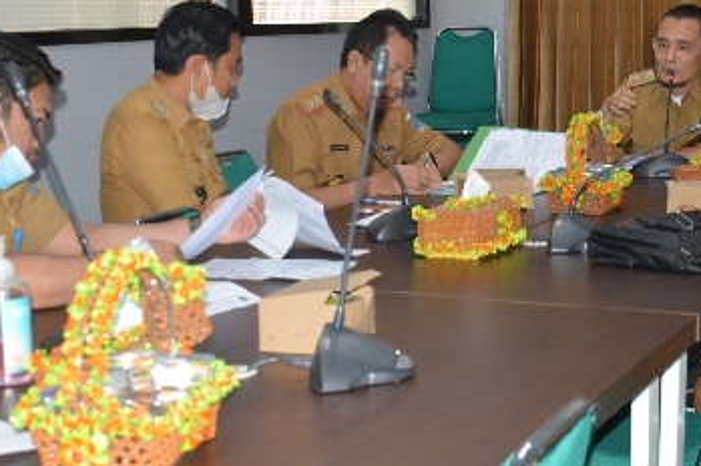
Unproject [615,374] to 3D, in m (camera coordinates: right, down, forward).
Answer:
(0.38, 0.21, 1.90)

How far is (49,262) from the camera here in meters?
2.38

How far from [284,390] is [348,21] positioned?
5.05 m

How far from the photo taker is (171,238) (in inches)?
109

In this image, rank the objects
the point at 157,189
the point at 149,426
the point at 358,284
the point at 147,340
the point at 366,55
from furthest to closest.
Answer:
the point at 366,55
the point at 157,189
the point at 358,284
the point at 147,340
the point at 149,426

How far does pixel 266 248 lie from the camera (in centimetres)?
285

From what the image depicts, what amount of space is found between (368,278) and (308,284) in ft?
0.53

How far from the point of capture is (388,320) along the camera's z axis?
7.46 ft

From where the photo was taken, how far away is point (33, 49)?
260 cm

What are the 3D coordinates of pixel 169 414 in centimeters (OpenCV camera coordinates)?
(-20, 20, 147)

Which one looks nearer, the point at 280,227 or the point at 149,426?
the point at 149,426

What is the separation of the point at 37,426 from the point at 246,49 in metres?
4.55

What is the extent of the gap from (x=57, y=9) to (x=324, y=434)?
352cm

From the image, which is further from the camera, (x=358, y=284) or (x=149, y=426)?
(x=358, y=284)

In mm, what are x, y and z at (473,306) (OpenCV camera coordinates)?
(221, 133, 2378)

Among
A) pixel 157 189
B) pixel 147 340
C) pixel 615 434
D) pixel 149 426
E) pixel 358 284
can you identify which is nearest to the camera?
pixel 149 426

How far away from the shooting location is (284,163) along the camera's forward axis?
13.9 ft

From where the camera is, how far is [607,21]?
6.91 meters

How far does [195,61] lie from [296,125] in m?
0.60

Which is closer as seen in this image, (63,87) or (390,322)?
(390,322)

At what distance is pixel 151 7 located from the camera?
5.30 metres

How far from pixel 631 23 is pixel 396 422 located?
551 centimetres

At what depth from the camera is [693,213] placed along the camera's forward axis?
301 centimetres
